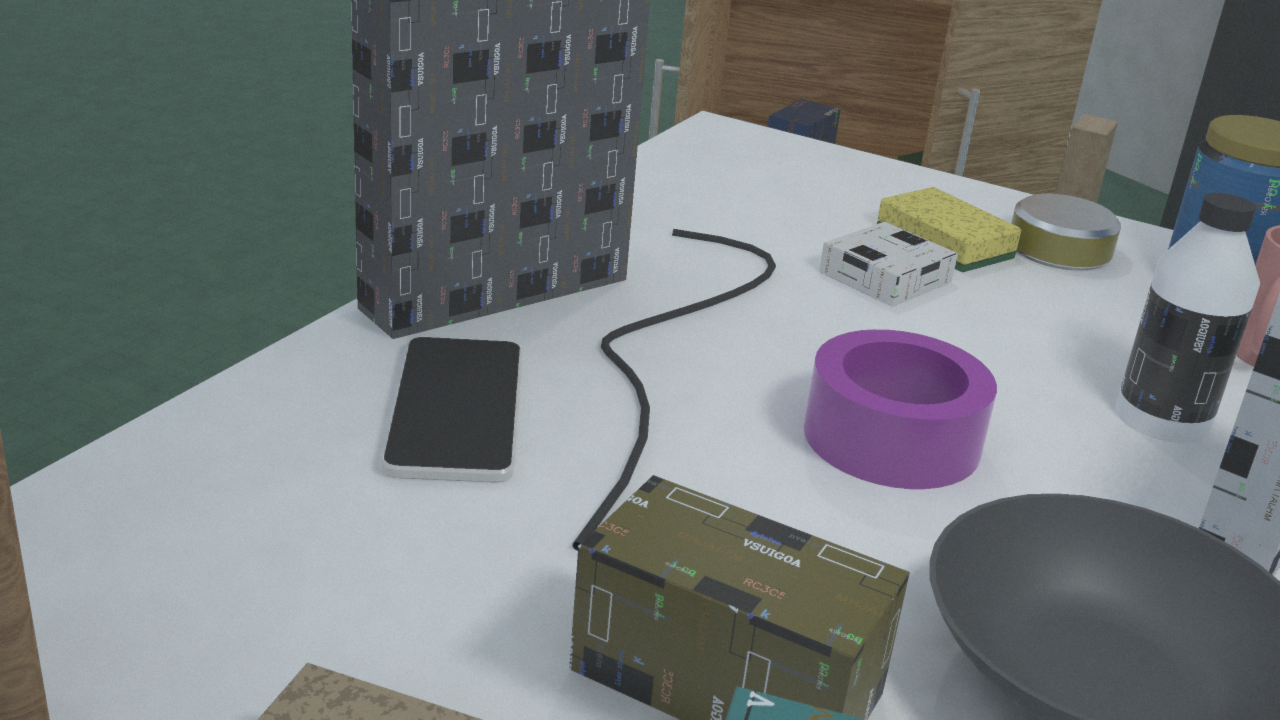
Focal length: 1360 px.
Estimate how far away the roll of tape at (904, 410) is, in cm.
78.8
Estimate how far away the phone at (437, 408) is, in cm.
82.0
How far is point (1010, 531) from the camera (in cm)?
71.1
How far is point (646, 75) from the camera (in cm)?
454.3
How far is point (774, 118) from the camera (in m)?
2.081
